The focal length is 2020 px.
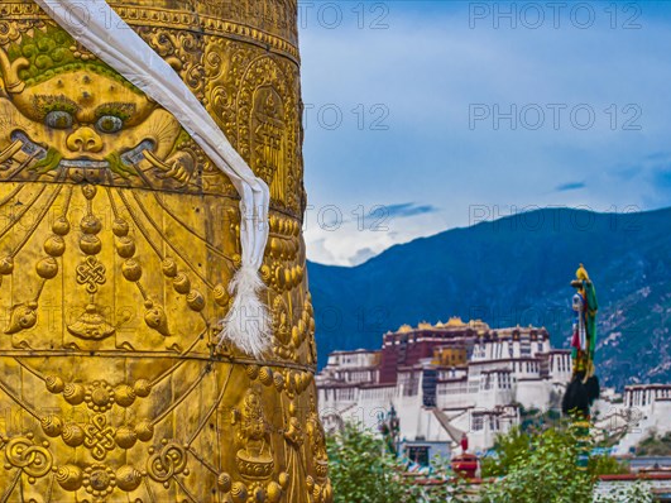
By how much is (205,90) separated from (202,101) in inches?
1.8

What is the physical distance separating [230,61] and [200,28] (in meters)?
0.17

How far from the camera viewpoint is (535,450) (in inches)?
1092

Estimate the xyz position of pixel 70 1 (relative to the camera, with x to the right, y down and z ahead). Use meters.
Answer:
(-0.88, -0.83, 6.68)

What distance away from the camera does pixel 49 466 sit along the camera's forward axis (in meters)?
6.49

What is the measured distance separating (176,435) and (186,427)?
0.05m

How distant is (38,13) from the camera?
22.0 ft

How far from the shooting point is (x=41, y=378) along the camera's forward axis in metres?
6.52

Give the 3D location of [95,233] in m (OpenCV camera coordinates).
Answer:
(-0.79, -0.06, 6.67)

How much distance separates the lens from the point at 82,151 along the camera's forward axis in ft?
22.0

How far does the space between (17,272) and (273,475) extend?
1168 mm

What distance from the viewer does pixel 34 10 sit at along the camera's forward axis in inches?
264

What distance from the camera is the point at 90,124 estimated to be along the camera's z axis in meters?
6.72

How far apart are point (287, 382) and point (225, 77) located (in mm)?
1103

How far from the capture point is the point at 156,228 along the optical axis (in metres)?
6.77

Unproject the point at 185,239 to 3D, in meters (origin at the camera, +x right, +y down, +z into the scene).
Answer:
(-0.51, -0.04, 6.83)

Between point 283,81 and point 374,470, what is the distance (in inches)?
760

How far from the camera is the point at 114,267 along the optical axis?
6666 millimetres
